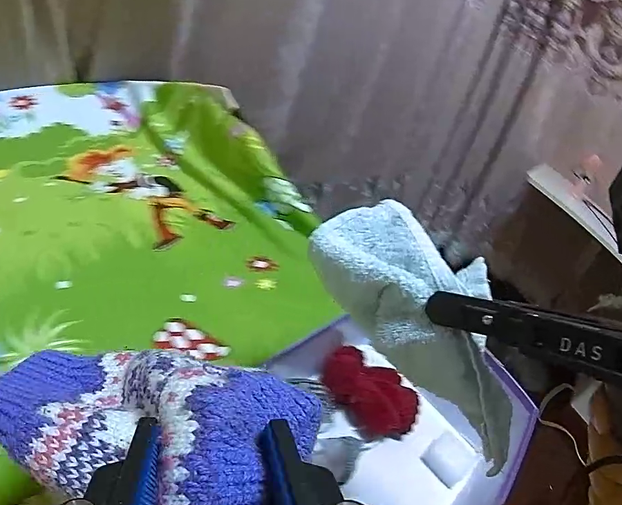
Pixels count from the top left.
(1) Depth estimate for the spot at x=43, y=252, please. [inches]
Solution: 14.3 in, roughly.
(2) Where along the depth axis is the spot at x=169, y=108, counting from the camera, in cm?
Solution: Roughly 63.2 cm.
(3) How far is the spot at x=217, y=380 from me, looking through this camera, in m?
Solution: 0.122 m.
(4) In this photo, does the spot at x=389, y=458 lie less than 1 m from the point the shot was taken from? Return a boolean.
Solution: True
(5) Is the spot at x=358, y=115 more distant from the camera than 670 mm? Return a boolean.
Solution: True
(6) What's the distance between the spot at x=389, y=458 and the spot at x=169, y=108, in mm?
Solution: It's about 593 mm.
